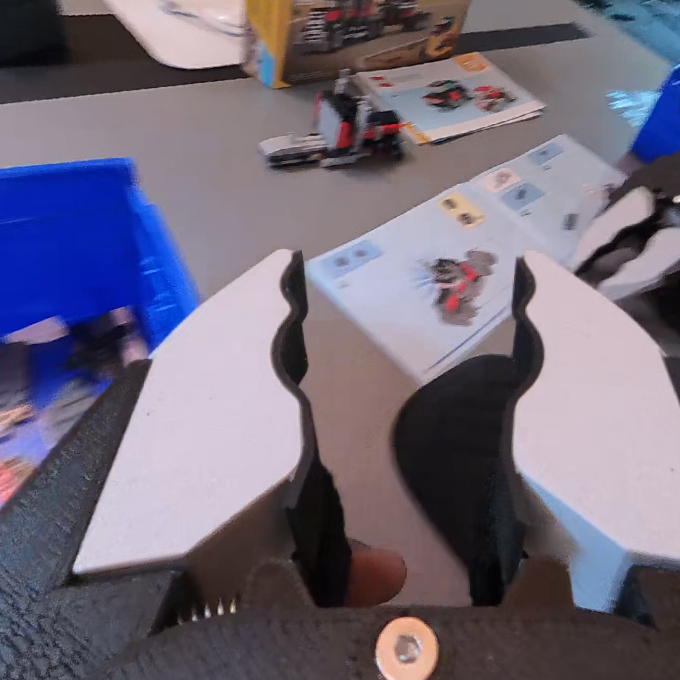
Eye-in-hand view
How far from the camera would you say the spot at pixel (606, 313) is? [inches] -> 3.7
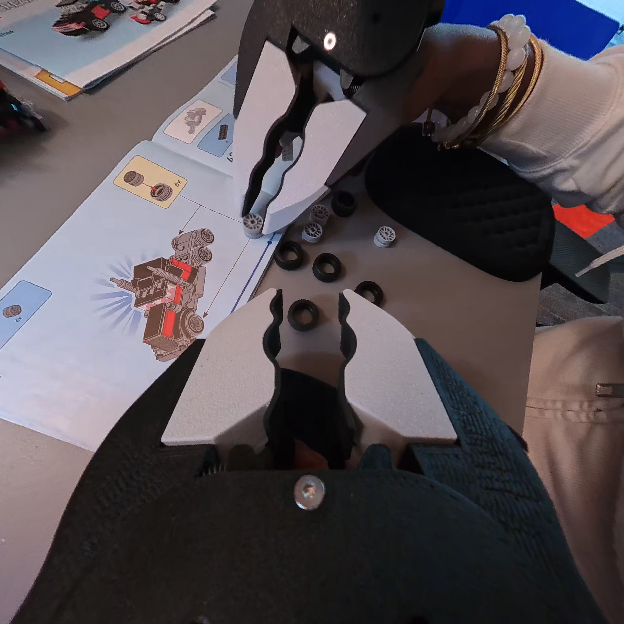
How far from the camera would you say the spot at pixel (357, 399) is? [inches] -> 2.8
